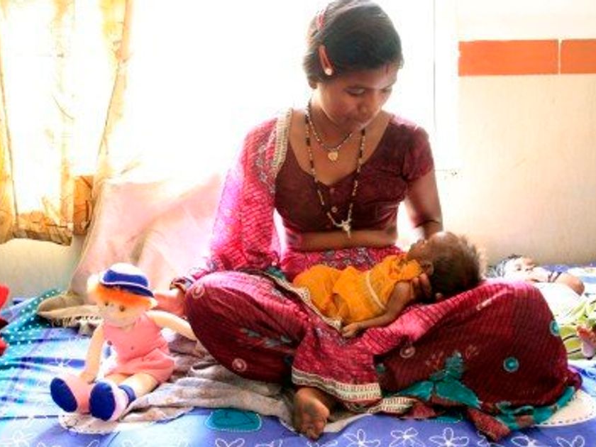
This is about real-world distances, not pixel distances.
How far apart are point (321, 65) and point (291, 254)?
0.49 meters

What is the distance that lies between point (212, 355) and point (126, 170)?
2.76 ft

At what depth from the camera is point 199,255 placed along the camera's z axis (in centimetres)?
207

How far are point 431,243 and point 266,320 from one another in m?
0.41

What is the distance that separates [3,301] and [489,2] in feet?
5.58

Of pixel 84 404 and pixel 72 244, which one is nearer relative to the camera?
pixel 84 404

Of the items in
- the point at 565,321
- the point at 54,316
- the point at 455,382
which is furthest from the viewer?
the point at 54,316

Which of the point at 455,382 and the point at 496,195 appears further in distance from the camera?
the point at 496,195

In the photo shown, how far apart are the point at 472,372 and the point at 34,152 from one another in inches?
55.8

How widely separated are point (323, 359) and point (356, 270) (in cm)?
30

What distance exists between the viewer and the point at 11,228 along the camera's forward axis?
6.94ft

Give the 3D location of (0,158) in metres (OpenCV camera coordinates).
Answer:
(-0.88, -0.19, 2.07)

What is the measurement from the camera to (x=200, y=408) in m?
1.45

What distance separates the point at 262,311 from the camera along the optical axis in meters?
1.43

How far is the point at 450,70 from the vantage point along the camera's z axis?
2.19 metres

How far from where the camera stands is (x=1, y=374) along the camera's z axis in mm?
1669

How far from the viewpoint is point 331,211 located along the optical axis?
5.80 ft

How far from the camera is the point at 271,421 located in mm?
1391

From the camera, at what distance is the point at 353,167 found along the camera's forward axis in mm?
1757

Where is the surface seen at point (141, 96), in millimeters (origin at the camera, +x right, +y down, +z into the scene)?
(-472, -382, 2113)

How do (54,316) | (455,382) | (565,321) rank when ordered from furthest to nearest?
(54,316)
(565,321)
(455,382)

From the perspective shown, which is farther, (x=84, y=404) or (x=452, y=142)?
(x=452, y=142)

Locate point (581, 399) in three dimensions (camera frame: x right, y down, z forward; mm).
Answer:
(577, 359, 1432)
